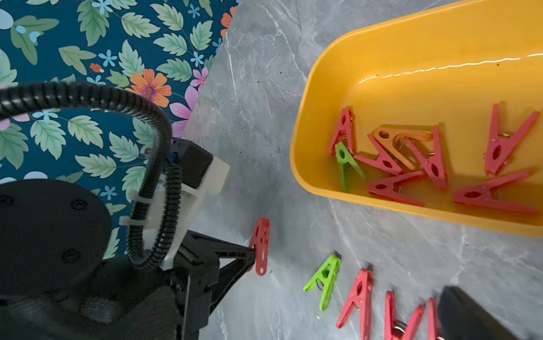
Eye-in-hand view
Camera-to-yellow storage box @ (488, 0) range? (Unit: centimetres) Return JSON. -> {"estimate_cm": 18.2}
Looking at this photo, what's the depth of the red clothespin @ (261, 244)? (Unit: centimetres) Return JSON. -> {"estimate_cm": 29.4}
Between the spot at (398, 338) and the spot at (306, 238), which is nearer the lens? Return JSON. -> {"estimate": "spot at (398, 338)"}
Would the spot at (402, 242) be more than 33 centimeters from the camera in this shot? Return JSON. -> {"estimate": false}
